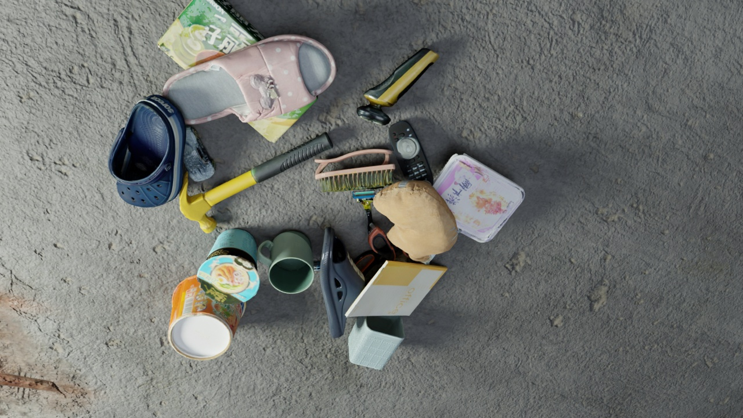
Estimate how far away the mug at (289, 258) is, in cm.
101.6
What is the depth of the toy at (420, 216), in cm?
97.9
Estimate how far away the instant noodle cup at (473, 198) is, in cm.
102.0
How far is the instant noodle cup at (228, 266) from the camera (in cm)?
100.3
